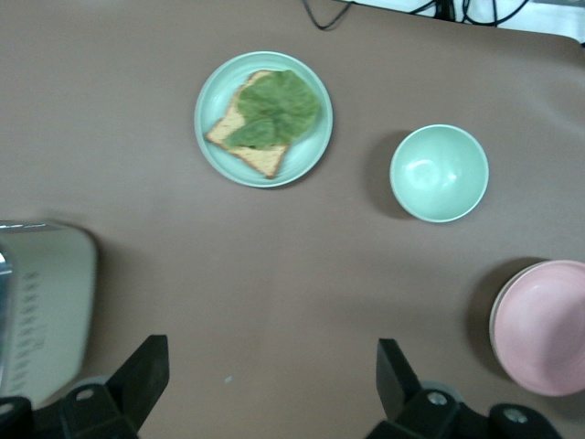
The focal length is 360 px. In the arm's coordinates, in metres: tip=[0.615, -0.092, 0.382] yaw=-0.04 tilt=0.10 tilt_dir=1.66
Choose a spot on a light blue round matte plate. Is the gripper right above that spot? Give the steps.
Light blue round matte plate: at (305, 151)
Going straight down, the gripper lands at: (292, 266)
Gap right in the image: about 0.023 m
Gap up in the image: about 0.174 m
Image right, in the arm's axes = (cos(yaw), sin(yaw)) = (cos(-0.04), sin(-0.04)) = (0.999, -0.040)
Image up, in the arm's axes = (-sin(yaw), cos(yaw)) = (0.040, 0.999)
Move = gap right * image right + gap up * image up = 0.023 * (0.999, -0.040) + 0.174 * (0.040, 0.999) = (0.030, 0.173) m
New position = tip + move = (0.615, -0.092) + (0.030, 0.173) = (0.645, 0.081) m
Length of the move = sqrt(0.030^2 + 0.173^2) = 0.176 m
Lined up (within 0.02 m)? 0.176 >= 0.02, so no
